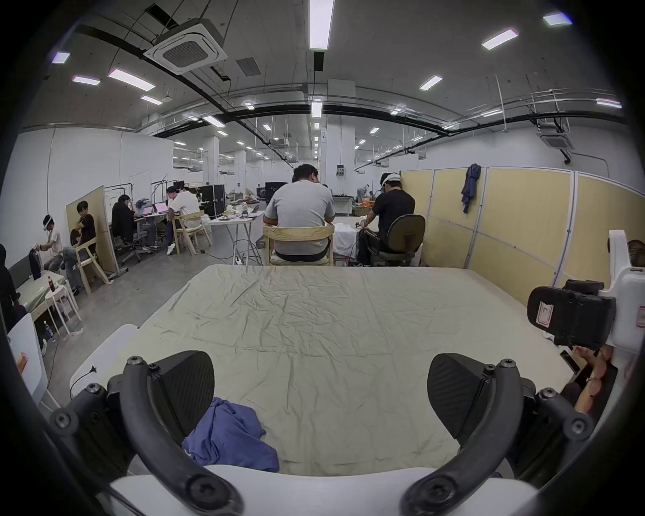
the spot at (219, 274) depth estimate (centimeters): 106
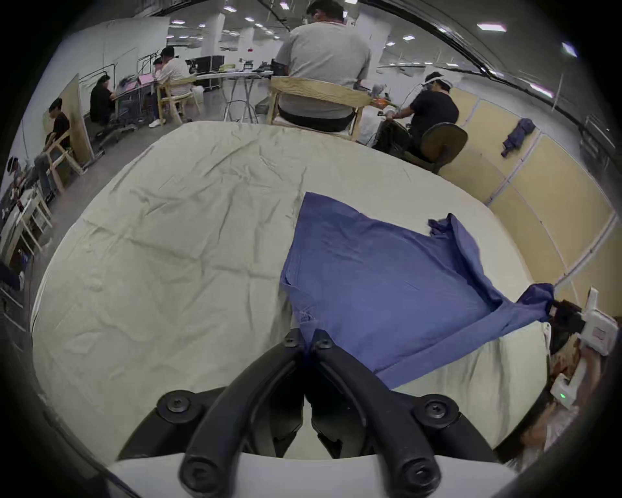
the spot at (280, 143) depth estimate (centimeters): 56
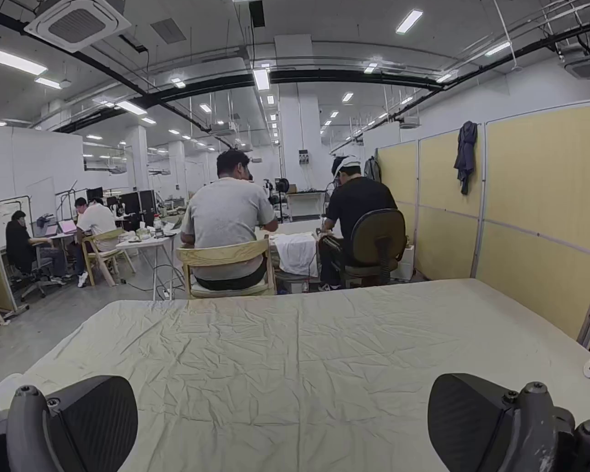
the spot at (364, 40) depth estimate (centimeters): 591
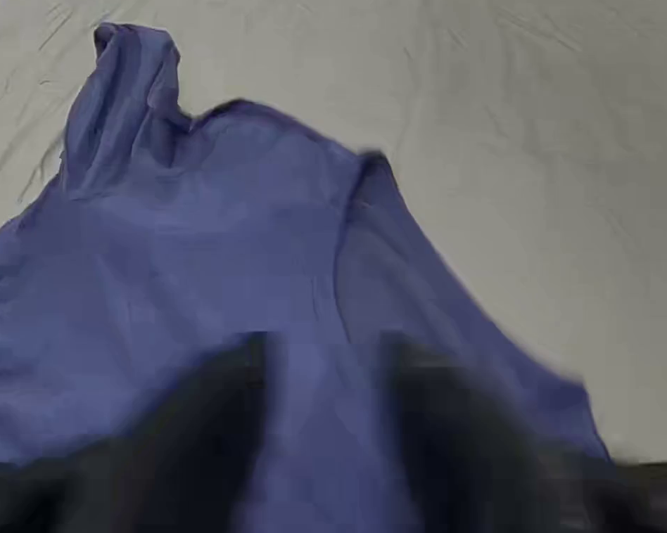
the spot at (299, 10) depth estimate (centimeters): 37
